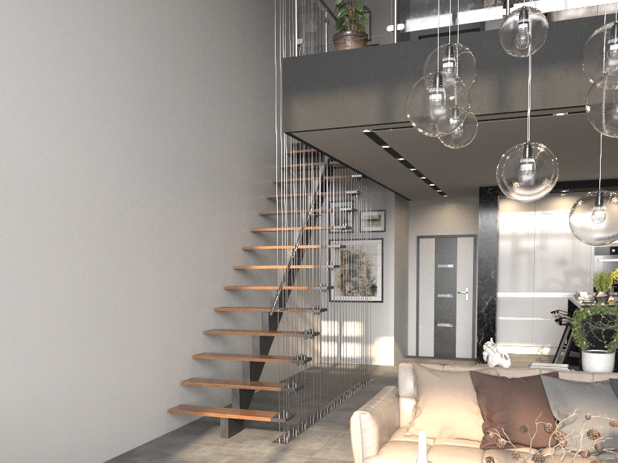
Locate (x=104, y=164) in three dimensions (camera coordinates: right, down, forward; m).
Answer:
(-1.60, -0.52, 4.99)

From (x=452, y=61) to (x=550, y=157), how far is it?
0.55 meters

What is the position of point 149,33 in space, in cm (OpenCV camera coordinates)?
(-138, -170, 570)

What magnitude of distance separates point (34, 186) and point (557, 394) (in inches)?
145

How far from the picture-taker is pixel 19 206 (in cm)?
412

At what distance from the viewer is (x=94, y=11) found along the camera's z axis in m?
5.00

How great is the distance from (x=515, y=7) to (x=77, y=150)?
3374mm

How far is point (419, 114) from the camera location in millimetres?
2425

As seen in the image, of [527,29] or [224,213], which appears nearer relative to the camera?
[527,29]

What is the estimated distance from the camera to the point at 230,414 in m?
5.41

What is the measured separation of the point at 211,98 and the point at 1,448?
412 centimetres

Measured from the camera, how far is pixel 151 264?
5.52 metres

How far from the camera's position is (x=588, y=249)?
29.2ft

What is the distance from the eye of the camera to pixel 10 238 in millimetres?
4019

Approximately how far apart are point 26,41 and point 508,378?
3.93 m

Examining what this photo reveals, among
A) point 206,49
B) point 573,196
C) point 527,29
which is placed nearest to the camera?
point 527,29

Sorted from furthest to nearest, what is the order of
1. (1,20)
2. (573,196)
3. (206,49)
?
(573,196) → (206,49) → (1,20)

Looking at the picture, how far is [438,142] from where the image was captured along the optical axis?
592cm

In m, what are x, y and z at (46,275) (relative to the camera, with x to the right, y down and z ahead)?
(-1.81, 0.30, 4.29)

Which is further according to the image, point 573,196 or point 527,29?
point 573,196

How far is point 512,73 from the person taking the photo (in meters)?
4.81

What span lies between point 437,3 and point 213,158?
2.73 meters

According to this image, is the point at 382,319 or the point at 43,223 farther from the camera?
the point at 382,319
